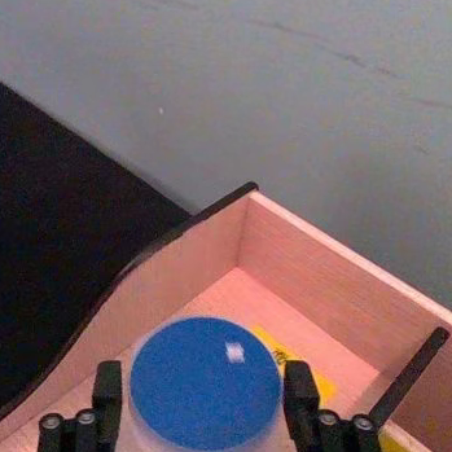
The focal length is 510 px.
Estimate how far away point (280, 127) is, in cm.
34.4
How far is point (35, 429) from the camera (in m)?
0.216
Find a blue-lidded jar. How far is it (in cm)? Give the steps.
Position in the image: (205, 382)
Endpoints: (132, 364), (278, 403)
Size in the image = √((278 - 132)² + (403 - 364)²) = 151 px
True size ≈ 4.5 cm
Distance = focal length · true size / size in the image = 510 · 4.5 / 151 = 15.2 cm
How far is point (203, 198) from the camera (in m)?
0.443
